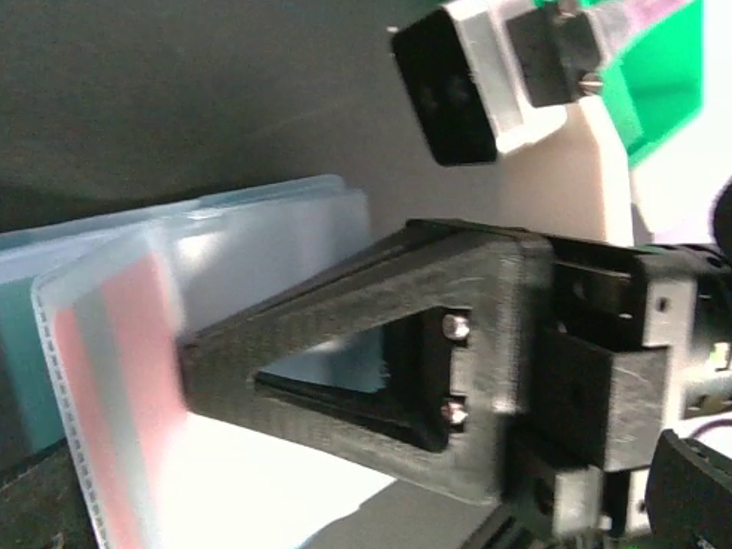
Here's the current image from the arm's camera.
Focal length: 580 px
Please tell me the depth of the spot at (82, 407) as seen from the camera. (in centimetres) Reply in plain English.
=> The estimated depth of the spot at (82, 407) from the camera is 9.9 centimetres.
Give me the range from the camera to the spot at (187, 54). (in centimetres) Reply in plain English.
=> The z-distance from the camera to the spot at (187, 54) is 14.8 centimetres.
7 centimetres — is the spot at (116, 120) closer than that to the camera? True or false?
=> false
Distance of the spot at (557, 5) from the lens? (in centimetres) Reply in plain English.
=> The spot at (557, 5) lies at roughly 12.8 centimetres from the camera.
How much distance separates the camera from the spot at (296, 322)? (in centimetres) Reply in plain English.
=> The estimated depth of the spot at (296, 322) from the camera is 13.2 centimetres.
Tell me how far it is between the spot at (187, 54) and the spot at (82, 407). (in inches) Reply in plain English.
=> The 3D distance between the spot at (187, 54) and the spot at (82, 407) comes to 3.6 inches.
